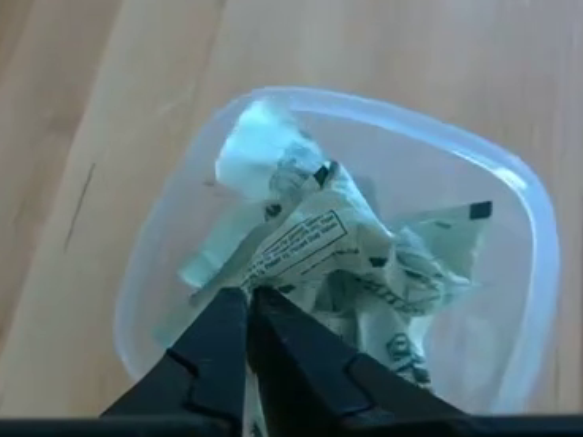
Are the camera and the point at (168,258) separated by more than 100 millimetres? yes
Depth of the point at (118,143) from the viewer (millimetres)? ~193 millimetres
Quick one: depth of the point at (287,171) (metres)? ~0.114 metres
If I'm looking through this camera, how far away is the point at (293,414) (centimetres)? ~7.5 centimetres
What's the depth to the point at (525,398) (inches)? ~6.1 inches
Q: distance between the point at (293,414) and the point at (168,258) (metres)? ~0.109 metres
